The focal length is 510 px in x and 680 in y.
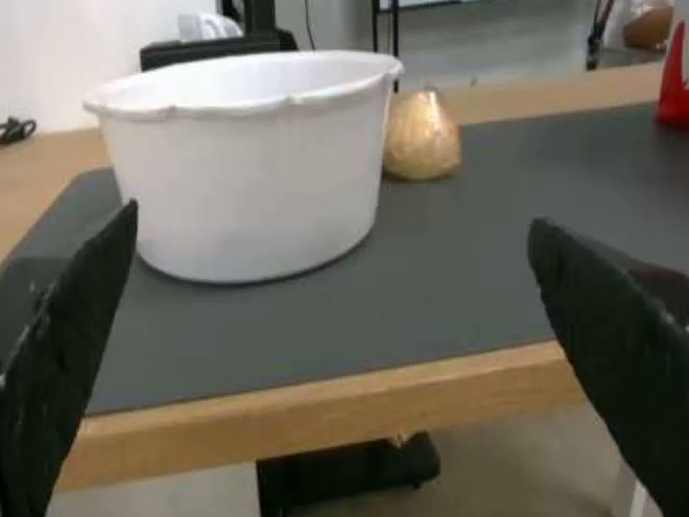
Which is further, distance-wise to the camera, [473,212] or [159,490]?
[159,490]

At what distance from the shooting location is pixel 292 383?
9.75 inches

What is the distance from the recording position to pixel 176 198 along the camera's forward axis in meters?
0.296

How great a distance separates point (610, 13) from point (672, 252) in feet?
7.157

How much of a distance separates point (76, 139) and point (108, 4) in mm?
168

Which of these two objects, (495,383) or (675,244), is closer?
(495,383)

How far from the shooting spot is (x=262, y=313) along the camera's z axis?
295 millimetres

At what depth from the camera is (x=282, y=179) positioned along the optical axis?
0.967 feet

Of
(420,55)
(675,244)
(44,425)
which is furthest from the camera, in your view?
(420,55)

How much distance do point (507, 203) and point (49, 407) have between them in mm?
384

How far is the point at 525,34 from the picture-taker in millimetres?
3271

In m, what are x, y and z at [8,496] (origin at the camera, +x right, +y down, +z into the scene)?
(-0.052, 0.028, 0.074)

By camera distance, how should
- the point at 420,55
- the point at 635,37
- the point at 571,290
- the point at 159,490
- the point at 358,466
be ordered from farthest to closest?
1. the point at 420,55
2. the point at 635,37
3. the point at 358,466
4. the point at 159,490
5. the point at 571,290

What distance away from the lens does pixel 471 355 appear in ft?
0.867

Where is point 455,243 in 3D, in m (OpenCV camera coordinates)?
(0.076, -0.008, 0.362)

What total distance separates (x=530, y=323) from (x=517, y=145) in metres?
0.305

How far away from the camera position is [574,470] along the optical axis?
4.414 feet

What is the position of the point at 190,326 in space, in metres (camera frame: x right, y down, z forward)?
(-0.089, 0.029, 0.287)

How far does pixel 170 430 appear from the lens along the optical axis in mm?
232

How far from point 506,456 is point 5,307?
1.435 metres

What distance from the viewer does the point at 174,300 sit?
0.311 m

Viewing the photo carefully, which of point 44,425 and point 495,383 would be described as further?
point 495,383

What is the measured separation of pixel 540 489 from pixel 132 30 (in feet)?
3.898
